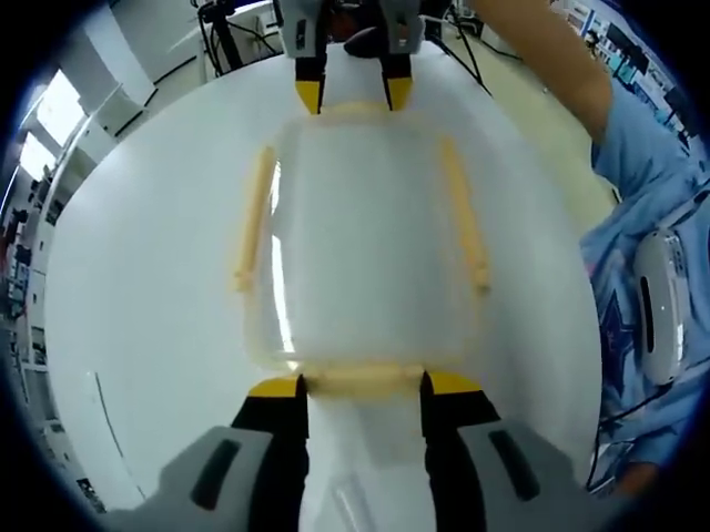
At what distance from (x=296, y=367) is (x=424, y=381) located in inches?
3.01

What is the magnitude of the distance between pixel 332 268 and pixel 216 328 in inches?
3.61

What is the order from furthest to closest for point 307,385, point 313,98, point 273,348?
1. point 313,98
2. point 273,348
3. point 307,385

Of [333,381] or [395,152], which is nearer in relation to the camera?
[333,381]

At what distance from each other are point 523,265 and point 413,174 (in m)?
0.105

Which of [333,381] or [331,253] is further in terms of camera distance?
[331,253]

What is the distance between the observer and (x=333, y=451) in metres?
0.111

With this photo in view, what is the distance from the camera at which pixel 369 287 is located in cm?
14.0

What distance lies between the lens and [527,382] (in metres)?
0.116

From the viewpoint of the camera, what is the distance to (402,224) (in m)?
0.150

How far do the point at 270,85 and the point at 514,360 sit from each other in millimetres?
366

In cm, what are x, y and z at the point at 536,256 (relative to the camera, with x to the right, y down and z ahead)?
(13.2, -0.6, 14.1)

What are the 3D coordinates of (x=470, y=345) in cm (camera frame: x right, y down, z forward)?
(6.8, 5.0, 12.7)

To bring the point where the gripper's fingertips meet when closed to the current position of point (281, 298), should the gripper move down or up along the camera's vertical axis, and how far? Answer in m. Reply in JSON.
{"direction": "up", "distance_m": 0.029}

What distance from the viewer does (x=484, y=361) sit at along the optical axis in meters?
0.124

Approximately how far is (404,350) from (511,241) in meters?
0.109

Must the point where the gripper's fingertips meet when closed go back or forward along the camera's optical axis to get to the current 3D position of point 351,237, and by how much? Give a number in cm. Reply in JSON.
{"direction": "forward", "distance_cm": 2.4}

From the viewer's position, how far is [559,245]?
0.143 m

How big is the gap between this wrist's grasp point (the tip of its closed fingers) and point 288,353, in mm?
42

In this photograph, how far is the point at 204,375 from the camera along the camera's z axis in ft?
0.411

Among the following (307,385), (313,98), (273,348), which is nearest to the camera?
(307,385)

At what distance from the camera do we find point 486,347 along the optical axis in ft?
0.414

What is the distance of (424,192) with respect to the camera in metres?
0.157

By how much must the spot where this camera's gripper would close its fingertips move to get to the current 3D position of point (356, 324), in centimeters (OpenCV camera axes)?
(0.0, -1.6, 1.0)

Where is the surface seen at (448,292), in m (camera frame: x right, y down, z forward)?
(0.054, 0.017, 0.137)

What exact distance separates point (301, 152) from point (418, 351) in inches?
6.71

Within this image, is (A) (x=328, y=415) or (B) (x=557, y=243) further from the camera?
(B) (x=557, y=243)
